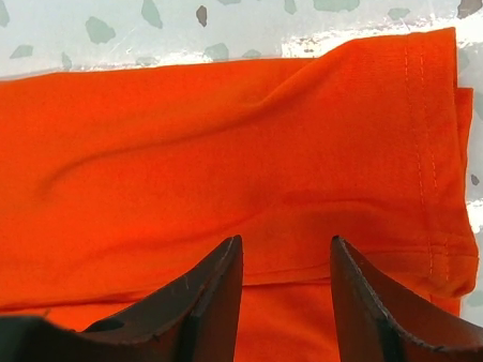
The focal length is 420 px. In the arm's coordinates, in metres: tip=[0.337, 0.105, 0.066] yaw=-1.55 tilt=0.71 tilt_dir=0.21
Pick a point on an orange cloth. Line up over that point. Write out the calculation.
Orange cloth: at (89, 186)
Where the gripper would land: (302, 219)
Error right in the image ≈ -0.105 m
Error up in the image ≈ 0.013 m
Image right, in the arm's axes = (cos(yaw), sin(yaw)) = (cos(-1.55), sin(-1.55)) = (0.021, -1.000)
Image up, in the arm's axes = (-sin(yaw), cos(yaw)) = (1.000, 0.021)
Move = error right × image right + error up × image up = -0.105 × (0.021, -1.000) + 0.013 × (1.000, 0.021) = (0.011, 0.105) m
New position = tip + move = (0.337, 0.105) + (0.011, 0.105) = (0.348, 0.210) m
Distance to move = √(0.011² + 0.105²) = 0.106 m
Already lined up (within 0.02 m)? 0.106 ≥ 0.02, so no
